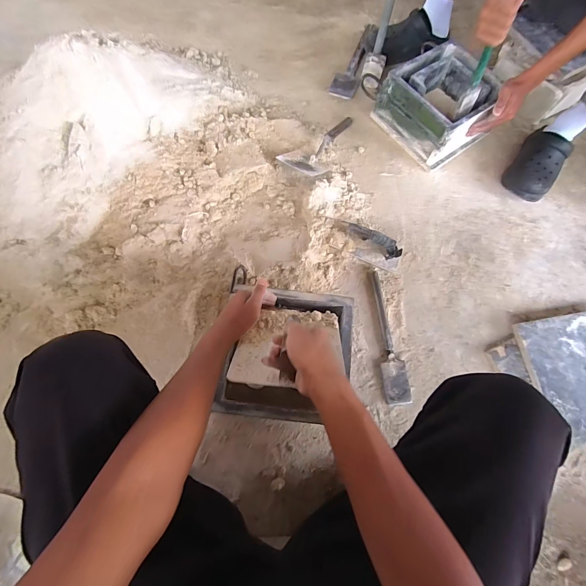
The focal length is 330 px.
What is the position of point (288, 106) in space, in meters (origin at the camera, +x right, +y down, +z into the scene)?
(-0.012, -0.543, 0.953)

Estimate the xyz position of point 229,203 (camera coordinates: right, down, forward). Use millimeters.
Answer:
(-159, -224, 816)

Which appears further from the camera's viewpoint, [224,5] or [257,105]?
[224,5]

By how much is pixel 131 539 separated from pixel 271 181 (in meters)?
0.747

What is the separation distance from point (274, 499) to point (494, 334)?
0.597 m

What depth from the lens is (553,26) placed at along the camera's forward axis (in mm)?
852

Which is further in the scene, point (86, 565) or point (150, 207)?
point (150, 207)

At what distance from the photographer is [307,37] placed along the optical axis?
3.377ft

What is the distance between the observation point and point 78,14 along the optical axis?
1017mm

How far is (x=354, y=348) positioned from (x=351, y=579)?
42.9 centimetres

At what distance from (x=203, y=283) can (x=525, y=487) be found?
0.651 meters

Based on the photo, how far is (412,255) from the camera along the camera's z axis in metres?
0.808

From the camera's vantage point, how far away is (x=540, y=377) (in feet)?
2.287

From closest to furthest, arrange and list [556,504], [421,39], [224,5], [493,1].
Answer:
[493,1], [556,504], [421,39], [224,5]

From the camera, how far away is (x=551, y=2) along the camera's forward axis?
0.826 metres

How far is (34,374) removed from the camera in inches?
13.42

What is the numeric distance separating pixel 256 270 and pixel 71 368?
47.4 cm

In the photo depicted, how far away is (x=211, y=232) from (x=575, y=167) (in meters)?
0.994

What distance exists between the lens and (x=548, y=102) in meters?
0.887

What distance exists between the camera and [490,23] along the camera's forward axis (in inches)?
24.15

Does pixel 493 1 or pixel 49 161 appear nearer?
pixel 493 1

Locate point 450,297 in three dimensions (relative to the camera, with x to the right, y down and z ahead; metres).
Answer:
(0.374, 0.011, 0.777)

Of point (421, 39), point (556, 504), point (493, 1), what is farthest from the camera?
point (421, 39)
